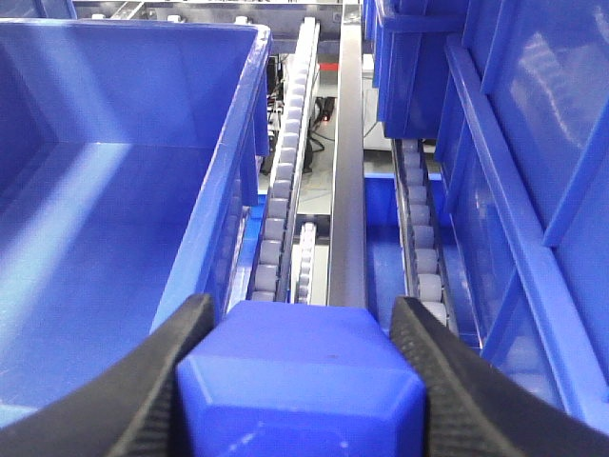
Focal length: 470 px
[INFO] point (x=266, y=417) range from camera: 2.9 in
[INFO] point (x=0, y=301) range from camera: 18.6 in
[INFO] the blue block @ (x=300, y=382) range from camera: 3.1 in
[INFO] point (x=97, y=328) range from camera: 17.6 in
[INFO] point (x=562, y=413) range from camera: 2.8 in
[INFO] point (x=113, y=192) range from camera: 23.4 in
